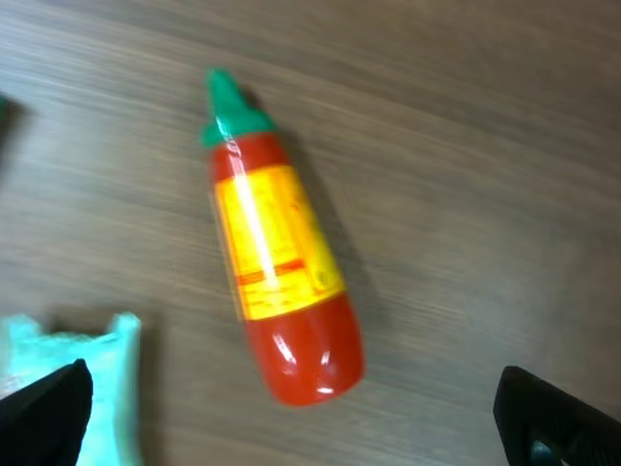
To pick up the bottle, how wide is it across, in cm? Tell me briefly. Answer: Side to side, the width of the bottle is about 5.3 centimeters.
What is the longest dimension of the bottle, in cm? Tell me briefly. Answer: The overall length of the bottle works out to 19.5 centimeters.
